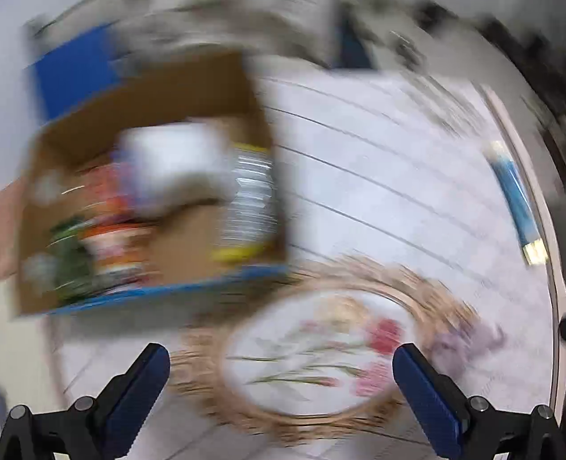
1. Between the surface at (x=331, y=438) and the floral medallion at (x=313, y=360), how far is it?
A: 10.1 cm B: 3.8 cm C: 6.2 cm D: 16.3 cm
A
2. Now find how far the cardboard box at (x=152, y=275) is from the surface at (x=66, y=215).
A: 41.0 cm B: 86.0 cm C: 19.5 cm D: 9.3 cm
C
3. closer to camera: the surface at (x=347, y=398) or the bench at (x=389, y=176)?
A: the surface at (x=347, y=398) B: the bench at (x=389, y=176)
A
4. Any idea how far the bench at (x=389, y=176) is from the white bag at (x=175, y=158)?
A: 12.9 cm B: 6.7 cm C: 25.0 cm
C
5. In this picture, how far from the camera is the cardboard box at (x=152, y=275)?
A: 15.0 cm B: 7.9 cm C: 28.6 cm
C
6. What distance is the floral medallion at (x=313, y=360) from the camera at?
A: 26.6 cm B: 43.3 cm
A
